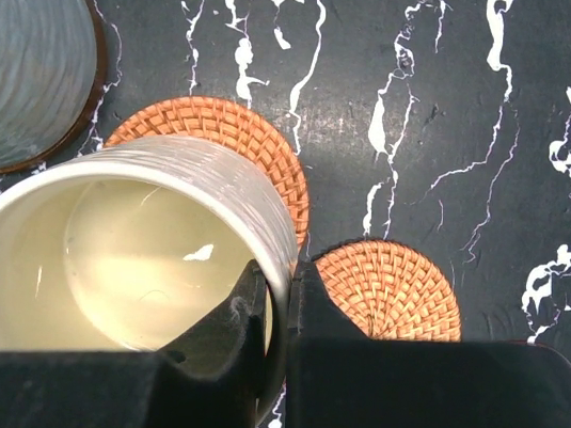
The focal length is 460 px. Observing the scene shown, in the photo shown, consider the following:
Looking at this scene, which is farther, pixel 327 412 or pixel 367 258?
pixel 367 258

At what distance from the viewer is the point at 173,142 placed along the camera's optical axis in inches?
6.05

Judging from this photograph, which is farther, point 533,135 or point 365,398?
point 533,135

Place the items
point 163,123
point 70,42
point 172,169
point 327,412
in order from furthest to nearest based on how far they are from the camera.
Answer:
point 163,123
point 70,42
point 172,169
point 327,412

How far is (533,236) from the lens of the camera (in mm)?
244

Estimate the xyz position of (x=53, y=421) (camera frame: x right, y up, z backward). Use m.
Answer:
(-0.015, -0.014, -0.031)

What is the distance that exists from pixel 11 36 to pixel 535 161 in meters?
0.238

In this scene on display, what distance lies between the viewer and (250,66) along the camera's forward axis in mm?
226

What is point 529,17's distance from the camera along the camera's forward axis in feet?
0.753

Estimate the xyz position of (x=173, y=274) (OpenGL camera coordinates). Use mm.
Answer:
(-42, -23, -175)

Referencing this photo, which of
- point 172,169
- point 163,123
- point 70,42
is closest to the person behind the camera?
point 172,169

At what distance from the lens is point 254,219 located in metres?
0.129

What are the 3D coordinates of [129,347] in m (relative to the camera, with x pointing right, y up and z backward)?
(-0.057, -0.049, -0.170)

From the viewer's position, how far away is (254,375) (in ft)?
0.245

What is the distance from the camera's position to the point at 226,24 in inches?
8.78

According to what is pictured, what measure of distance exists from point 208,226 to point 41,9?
0.094 m

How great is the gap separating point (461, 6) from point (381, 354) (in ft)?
0.785

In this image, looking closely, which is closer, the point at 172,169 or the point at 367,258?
the point at 172,169

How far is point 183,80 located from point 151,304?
0.110 metres

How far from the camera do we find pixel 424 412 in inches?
1.19

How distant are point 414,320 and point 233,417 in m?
0.199

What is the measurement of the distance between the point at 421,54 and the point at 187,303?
0.164 meters

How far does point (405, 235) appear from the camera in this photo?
240 mm
